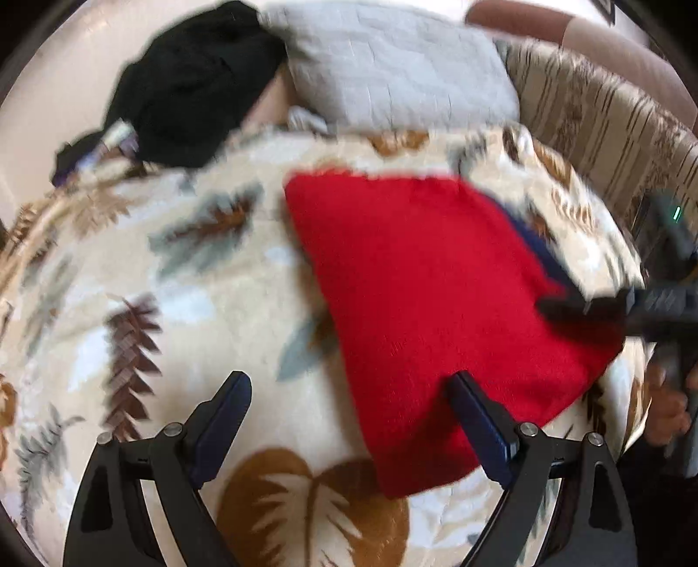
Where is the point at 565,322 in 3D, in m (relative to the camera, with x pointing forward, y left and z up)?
(0.142, -0.153, -0.016)

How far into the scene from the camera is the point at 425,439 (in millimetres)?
108

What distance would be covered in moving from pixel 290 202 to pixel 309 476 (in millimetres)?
218

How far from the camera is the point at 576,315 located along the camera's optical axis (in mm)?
132

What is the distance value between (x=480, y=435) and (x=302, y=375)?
117 mm

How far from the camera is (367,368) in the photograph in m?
0.14

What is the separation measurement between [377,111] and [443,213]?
0.26 metres

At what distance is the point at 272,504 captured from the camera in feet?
0.38

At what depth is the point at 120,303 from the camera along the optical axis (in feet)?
0.60

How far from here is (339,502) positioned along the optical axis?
0.12 m

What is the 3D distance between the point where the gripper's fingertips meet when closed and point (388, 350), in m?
0.02

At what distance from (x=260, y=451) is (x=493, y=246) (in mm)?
222

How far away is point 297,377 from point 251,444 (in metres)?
0.05

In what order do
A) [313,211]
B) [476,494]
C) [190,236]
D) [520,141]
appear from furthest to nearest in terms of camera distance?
[520,141], [190,236], [313,211], [476,494]

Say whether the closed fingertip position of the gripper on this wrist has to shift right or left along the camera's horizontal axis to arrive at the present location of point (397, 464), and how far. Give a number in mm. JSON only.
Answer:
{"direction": "right", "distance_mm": 24}

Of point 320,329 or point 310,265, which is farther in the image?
point 310,265

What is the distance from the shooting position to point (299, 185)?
0.23 m

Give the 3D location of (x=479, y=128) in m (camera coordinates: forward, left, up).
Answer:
(0.415, -0.268, 0.352)

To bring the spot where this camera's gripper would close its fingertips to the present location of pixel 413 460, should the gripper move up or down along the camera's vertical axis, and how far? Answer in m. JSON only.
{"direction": "down", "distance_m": 0.040}

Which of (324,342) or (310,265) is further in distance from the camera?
(310,265)

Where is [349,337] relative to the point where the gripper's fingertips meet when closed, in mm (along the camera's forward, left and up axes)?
(18, -1, 14)

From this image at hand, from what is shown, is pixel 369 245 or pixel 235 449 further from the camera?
pixel 369 245

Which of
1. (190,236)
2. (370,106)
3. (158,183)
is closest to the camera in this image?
(190,236)

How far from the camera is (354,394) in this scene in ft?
0.45

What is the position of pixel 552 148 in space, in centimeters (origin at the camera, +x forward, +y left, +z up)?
(45.8, -53.2, 39.7)

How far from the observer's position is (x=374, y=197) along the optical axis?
0.715 feet

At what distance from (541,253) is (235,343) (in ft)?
0.84
